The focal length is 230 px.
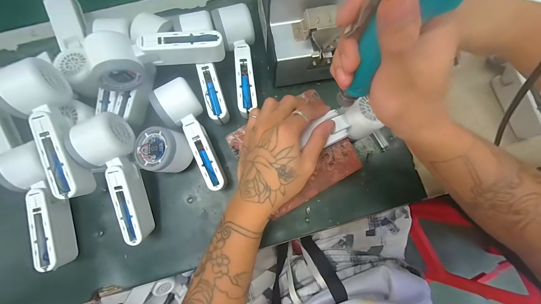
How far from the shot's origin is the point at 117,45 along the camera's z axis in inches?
11.53

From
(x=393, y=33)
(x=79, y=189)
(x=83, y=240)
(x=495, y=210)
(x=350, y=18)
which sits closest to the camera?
(x=393, y=33)

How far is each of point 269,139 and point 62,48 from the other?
1.144ft

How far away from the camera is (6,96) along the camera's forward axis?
0.832 feet

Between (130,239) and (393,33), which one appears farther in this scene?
(130,239)

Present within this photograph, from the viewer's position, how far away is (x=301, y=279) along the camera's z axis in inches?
17.92

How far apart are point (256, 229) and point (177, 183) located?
6.15 inches

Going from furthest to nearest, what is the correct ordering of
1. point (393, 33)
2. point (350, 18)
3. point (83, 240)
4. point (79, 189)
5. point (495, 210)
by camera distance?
point (83, 240) > point (79, 189) > point (495, 210) > point (350, 18) > point (393, 33)

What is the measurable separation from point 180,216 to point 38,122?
197 millimetres

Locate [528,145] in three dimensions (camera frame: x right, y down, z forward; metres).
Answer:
(0.397, -0.010, 0.355)

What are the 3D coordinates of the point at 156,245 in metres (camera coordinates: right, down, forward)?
(-0.161, 0.133, 0.327)

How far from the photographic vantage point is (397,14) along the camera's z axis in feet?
0.42

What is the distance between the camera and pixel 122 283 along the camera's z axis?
0.31m

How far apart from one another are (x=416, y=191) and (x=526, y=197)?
0.407ft

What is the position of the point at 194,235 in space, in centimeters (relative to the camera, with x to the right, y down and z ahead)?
(-10.9, 12.0, 33.0)

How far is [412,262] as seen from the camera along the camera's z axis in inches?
37.59

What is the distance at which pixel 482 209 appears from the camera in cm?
24.7

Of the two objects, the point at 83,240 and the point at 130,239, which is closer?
the point at 130,239

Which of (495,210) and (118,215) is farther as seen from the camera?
(118,215)

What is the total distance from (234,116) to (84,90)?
21.4cm

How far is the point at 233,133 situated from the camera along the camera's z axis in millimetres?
312

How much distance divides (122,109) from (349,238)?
46.9cm

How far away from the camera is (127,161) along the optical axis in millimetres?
300
